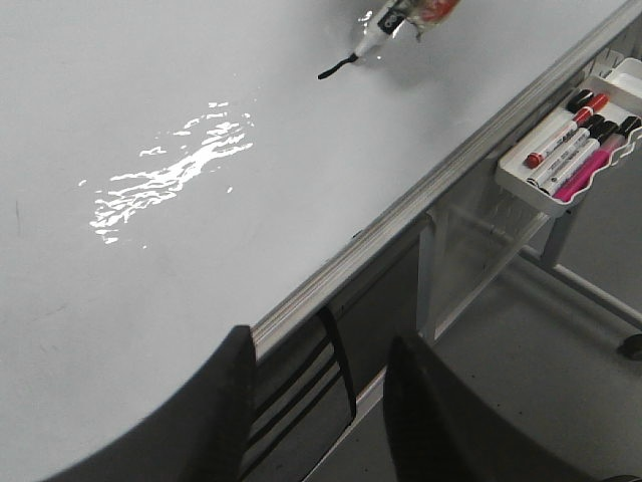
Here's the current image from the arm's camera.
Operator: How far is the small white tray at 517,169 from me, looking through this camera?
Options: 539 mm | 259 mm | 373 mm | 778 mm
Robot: 539 mm
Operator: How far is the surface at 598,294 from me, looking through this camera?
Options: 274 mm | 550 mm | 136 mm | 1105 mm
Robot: 1105 mm
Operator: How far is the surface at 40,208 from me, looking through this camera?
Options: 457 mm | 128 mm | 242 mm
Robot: 242 mm
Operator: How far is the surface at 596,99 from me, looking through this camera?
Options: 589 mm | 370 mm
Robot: 589 mm
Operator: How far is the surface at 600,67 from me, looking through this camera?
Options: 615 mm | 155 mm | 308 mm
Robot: 615 mm
